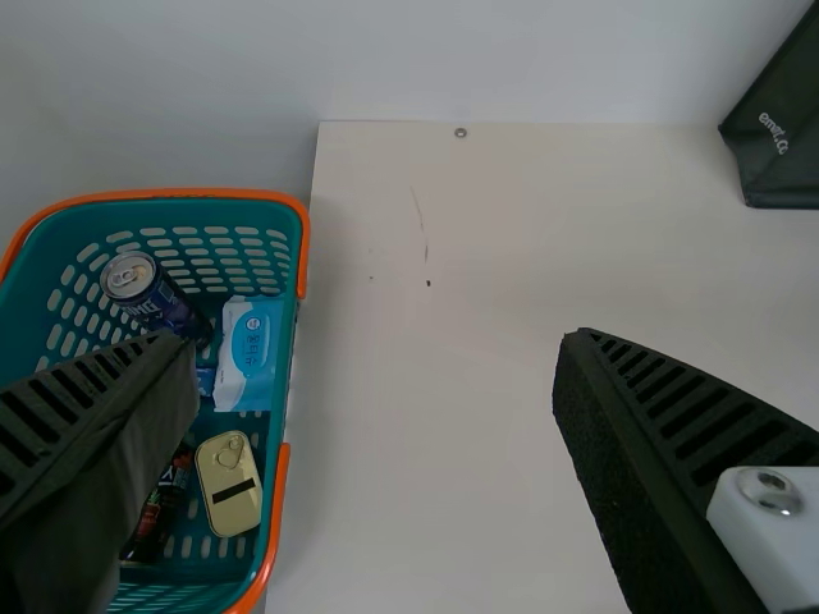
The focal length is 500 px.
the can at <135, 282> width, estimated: 5.1 cm.
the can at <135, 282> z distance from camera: 48.6 cm.
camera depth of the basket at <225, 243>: 55.4 cm.
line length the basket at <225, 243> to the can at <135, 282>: 10.4 cm.
